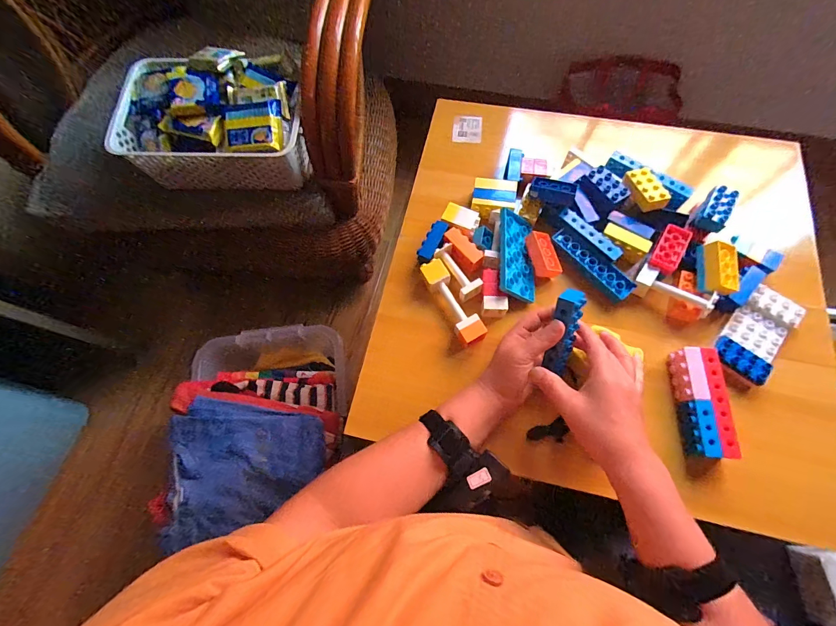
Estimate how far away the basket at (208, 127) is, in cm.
61.7
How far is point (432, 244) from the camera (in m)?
0.515
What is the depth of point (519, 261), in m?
0.508
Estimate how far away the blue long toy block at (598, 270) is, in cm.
51.0
